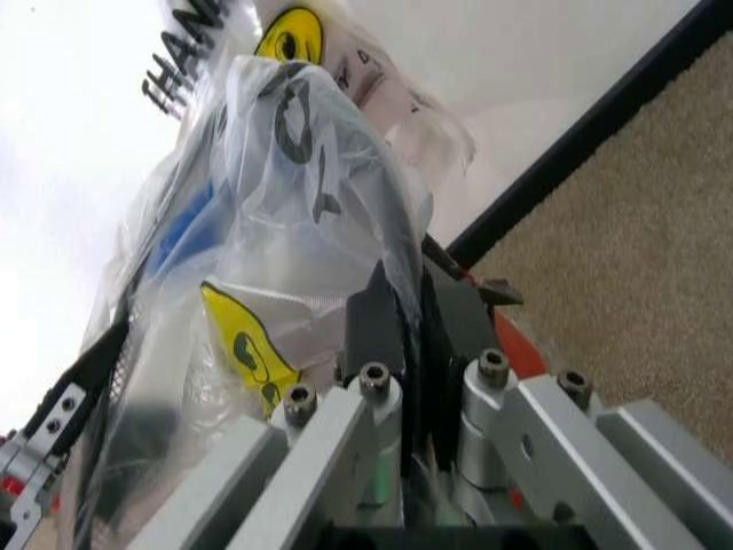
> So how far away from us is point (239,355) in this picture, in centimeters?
17.0 cm.
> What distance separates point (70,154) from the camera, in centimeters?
42.3 cm.
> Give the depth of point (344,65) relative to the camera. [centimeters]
39.1 cm.
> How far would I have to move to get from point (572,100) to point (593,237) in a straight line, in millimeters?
131 mm.
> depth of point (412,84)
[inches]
16.4 in.
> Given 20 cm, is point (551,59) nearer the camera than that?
No.
